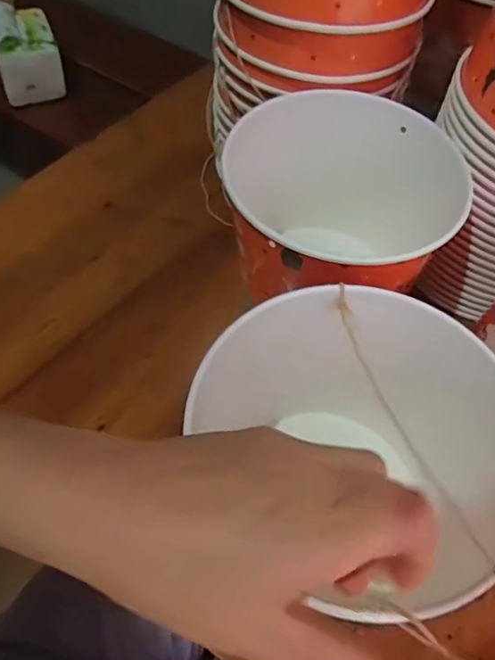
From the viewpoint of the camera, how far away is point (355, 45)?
386 mm

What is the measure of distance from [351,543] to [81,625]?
0.37 metres

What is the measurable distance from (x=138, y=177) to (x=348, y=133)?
0.757 ft

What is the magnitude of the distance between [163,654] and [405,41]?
546 millimetres

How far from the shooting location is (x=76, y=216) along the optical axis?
0.49m

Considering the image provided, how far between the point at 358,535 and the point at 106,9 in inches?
65.71

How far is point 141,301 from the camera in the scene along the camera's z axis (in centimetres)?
45.6

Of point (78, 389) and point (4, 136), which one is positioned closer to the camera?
point (78, 389)

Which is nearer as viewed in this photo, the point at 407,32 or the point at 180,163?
the point at 407,32

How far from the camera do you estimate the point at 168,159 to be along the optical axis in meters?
0.58

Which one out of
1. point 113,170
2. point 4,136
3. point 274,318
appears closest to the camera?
point 274,318

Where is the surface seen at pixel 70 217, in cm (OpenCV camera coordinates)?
(-15.8, -10.1, 49.6)

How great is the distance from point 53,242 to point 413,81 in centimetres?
40.7

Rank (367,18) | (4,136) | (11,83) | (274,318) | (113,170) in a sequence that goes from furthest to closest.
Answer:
(4,136) → (11,83) → (113,170) → (367,18) → (274,318)

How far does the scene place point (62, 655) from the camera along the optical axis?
17.33 inches

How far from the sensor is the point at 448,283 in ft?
1.44

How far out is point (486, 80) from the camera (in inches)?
13.54

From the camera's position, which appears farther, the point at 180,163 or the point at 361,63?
the point at 180,163

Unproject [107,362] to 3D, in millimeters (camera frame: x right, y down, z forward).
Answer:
(-107, 25, 425)

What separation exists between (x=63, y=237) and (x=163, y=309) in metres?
0.11

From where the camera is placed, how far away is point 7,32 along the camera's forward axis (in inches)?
33.67

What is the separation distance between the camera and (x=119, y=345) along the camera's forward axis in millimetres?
434

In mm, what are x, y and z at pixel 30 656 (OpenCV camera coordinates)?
(-167, 252, 435)
